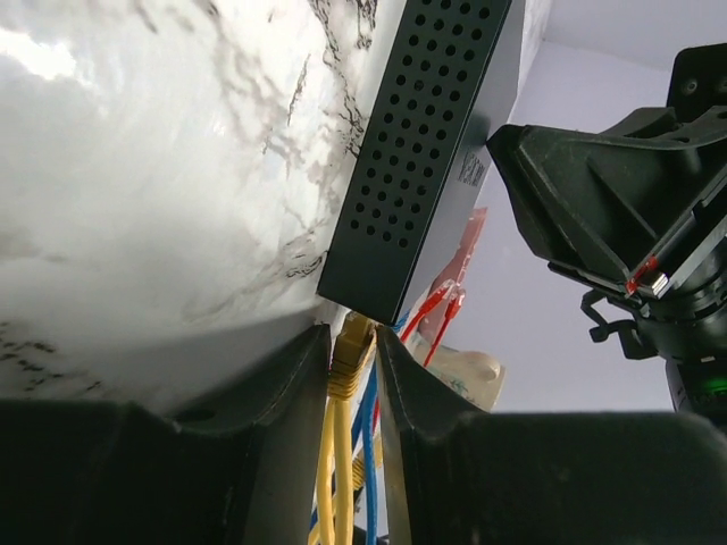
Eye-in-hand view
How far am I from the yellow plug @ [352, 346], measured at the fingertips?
0.5 centimetres
